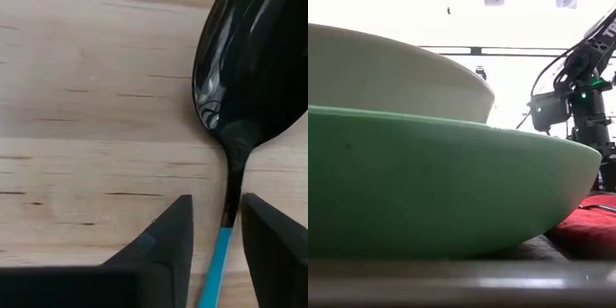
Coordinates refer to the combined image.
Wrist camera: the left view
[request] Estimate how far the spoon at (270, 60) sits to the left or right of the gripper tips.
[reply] Right 1.3 centimeters
